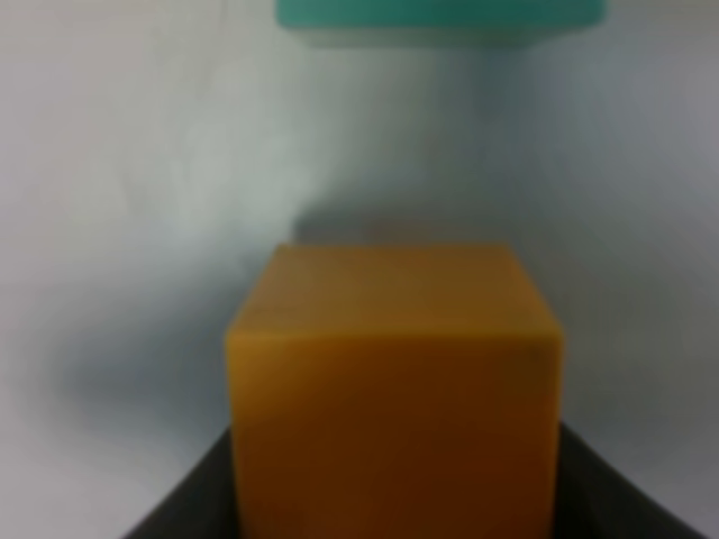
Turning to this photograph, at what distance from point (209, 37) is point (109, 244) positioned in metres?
0.042

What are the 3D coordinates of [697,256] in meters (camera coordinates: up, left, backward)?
(0.003, -0.062, -0.127)

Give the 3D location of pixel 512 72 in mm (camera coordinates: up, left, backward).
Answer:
(34, -26, -120)

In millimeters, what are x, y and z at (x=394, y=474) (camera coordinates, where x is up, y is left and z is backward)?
(-29, -5, -96)

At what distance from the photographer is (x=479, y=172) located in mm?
124

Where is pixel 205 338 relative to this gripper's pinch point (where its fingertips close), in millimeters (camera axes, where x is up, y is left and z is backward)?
(17, 33, -12)

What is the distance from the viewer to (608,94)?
12.1 cm

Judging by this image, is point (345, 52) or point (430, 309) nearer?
point (430, 309)

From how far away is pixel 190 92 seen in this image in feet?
0.398

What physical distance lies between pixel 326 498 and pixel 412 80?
7.1 centimetres

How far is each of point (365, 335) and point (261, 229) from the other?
4.5cm

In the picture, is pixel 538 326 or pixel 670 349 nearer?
pixel 538 326

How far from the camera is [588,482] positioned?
0.338ft

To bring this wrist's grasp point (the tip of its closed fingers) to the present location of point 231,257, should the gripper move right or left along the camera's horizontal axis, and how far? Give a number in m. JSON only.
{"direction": "left", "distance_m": 0.027}

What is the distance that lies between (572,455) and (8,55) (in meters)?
0.116

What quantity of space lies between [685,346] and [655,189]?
31 mm

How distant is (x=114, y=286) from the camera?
12.9 cm

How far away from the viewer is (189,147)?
4.86 inches

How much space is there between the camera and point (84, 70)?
12.1 cm

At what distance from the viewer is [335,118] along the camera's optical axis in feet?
0.400

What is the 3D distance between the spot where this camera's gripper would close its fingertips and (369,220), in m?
0.040

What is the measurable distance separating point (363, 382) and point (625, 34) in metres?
0.076

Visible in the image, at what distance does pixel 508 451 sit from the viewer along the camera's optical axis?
9.4 cm

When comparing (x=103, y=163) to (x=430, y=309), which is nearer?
(x=430, y=309)
